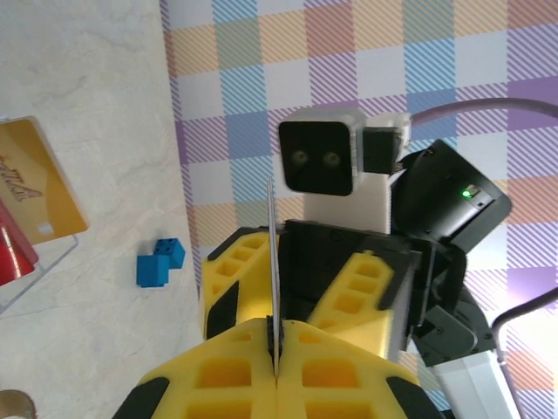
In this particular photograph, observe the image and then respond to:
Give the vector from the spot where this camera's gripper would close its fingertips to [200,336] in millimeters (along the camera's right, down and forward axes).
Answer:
(-144, 212, 578)

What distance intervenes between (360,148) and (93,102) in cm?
35.3

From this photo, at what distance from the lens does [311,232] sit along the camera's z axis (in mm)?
192

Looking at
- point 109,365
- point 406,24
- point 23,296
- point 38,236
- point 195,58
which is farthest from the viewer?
point 195,58

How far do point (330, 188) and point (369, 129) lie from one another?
1.41 inches

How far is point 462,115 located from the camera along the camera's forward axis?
0.636m

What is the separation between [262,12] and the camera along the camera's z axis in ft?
2.145

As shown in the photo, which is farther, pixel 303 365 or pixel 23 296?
pixel 23 296

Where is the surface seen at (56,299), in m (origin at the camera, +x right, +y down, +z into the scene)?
(-0.205, 0.084, 0.319)

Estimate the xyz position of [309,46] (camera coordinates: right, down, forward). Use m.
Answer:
(0.069, -0.314, 0.653)

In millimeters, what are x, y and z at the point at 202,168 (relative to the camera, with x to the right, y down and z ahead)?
(-148, -87, 712)

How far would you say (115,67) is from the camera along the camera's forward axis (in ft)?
1.462

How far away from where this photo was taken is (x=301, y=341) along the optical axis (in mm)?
77

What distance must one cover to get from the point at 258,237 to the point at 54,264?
9.67 inches

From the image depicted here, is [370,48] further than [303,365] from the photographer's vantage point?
Yes

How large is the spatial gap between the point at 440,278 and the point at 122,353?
369 mm

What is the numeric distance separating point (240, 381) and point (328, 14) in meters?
0.708

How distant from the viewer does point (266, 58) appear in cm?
66.6

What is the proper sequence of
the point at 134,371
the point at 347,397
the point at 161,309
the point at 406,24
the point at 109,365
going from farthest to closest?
the point at 406,24
the point at 161,309
the point at 134,371
the point at 109,365
the point at 347,397

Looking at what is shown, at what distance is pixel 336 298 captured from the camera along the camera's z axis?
0.434 ft

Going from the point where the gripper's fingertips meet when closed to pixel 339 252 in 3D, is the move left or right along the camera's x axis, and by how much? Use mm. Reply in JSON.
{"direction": "right", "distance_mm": 35}

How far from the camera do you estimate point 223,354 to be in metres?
0.070

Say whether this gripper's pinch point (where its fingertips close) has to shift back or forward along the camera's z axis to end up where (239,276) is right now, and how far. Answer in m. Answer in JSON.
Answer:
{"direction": "forward", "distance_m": 0.058}

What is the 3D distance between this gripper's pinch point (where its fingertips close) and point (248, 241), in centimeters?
8.9

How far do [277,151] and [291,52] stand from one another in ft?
0.624

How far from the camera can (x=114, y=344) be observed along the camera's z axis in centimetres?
40.1
